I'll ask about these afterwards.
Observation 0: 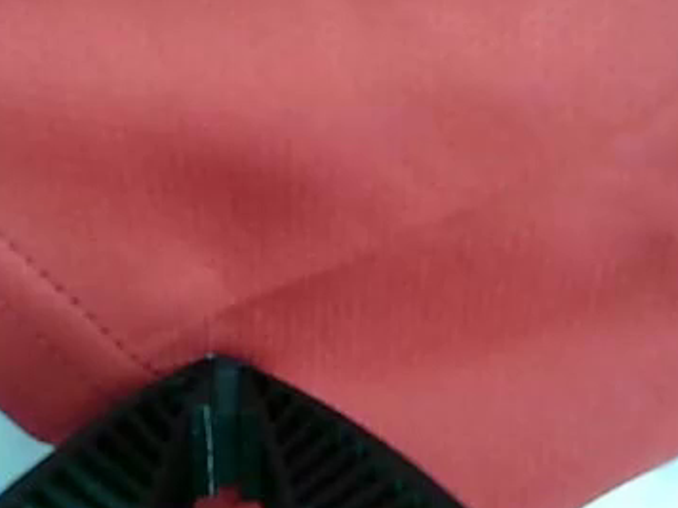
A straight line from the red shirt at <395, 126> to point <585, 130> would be 32 millimetres long.
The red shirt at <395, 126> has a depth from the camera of 129 millimetres.
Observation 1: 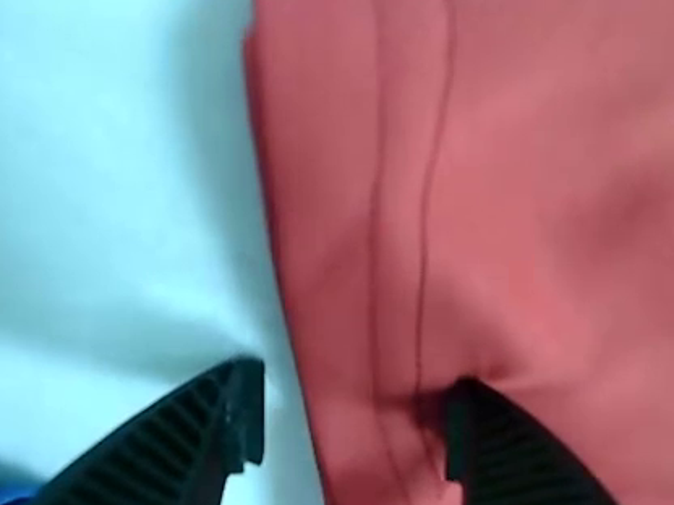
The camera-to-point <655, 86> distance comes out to 106 millimetres.
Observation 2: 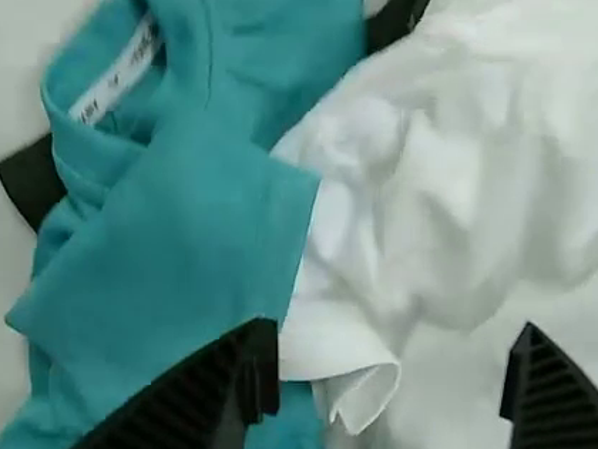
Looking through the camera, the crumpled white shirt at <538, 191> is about 242 millimetres away.
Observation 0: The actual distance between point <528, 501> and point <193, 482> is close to 65 millimetres.
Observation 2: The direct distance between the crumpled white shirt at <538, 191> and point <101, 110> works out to 178 millimetres.
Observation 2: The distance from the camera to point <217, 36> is 259 millimetres.
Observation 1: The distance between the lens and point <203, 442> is 105 millimetres.
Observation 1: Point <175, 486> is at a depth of 96 millimetres.
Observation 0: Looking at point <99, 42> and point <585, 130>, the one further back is point <585, 130>.
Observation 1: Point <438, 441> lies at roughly 137 millimetres from the camera.
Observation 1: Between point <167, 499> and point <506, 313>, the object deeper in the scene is point <506, 313>.
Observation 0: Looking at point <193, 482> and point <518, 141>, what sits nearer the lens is point <193, 482>.
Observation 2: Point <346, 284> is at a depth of 252 millimetres.
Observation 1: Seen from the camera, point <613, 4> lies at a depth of 102 millimetres.
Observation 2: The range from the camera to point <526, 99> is 240 millimetres.
